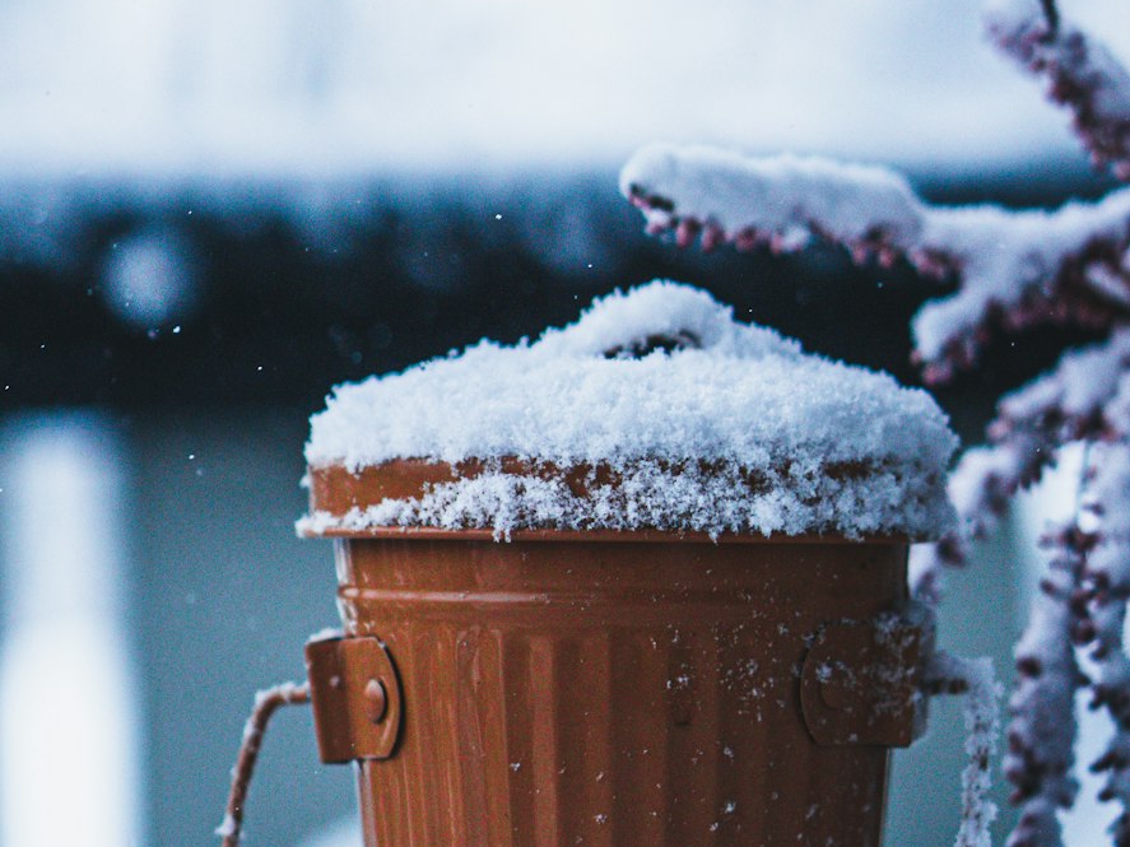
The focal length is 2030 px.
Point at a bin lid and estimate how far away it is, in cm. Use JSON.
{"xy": [636, 433], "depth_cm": 29.0}
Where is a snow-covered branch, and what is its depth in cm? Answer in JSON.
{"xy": [1045, 703], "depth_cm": 30.4}
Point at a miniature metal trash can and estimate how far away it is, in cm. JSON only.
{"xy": [613, 818], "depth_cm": 29.9}
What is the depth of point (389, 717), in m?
0.311
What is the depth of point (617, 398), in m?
0.295
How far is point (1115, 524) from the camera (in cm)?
30.1
